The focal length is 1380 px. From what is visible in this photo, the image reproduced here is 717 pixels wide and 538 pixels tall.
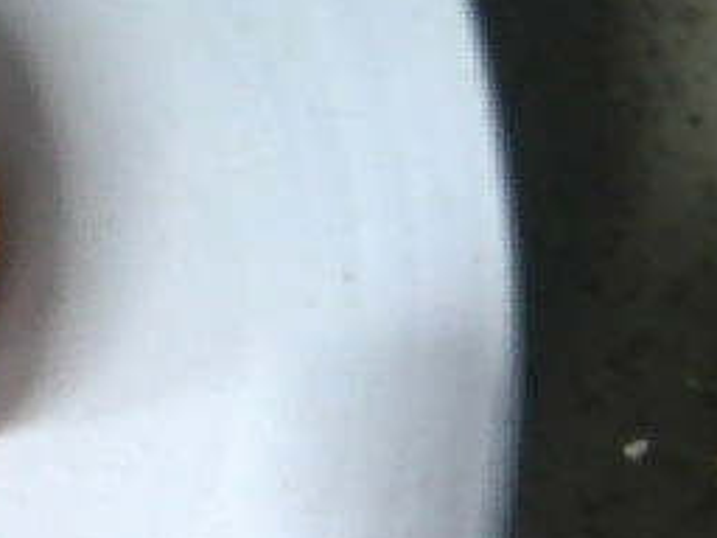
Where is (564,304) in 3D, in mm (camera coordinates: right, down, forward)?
(24, 4, 161)

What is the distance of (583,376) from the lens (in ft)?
0.53

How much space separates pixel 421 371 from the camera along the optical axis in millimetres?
157

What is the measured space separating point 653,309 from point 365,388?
3.5 cm

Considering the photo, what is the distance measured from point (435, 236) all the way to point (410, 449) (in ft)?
0.08

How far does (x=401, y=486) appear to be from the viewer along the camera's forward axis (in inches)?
6.31

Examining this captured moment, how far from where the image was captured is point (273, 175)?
0.17m

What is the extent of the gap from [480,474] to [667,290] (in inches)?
1.29

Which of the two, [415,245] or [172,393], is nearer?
[415,245]

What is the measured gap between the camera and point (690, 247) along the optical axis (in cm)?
15.3

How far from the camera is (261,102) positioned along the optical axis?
0.567ft

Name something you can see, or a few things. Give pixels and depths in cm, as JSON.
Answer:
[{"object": "plate", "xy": [239, 402], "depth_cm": 18.0}]

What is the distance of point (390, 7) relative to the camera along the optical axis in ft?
0.49

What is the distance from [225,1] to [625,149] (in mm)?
54

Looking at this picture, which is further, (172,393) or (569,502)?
(172,393)

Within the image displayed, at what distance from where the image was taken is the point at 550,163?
0.16 m

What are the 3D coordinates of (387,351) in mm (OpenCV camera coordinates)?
(3, 10, 163)
